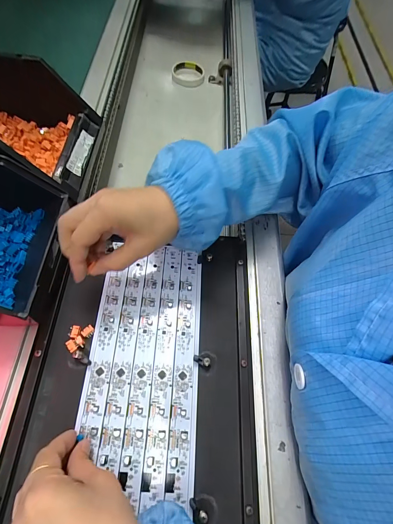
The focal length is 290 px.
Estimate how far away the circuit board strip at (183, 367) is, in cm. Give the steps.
Opposite edges: (192, 253), (178, 503)
Actual span ~ 28.3 cm
Apparent span = sqrt((192 - 178)**2 + (503 - 253)**2) = 250 px
Depth = focal length * actual span / apparent span = 290 * 28.3 / 250 = 32.8 cm
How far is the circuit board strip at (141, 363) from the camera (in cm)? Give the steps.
Opposite edges: (157, 251), (129, 499)
Actual span ~ 28.1 cm
Apparent span = sqrt((157 - 129)**2 + (499 - 251)**2) = 250 px
Depth = focal length * actual span / apparent span = 290 * 28.1 / 250 = 32.6 cm
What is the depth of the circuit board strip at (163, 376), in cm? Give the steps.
Opposite edges: (171, 249), (151, 504)
Actual span ~ 28.9 cm
Apparent span = sqrt((171 - 151)**2 + (504 - 249)**2) = 256 px
Depth = focal length * actual span / apparent span = 290 * 28.9 / 256 = 32.7 cm
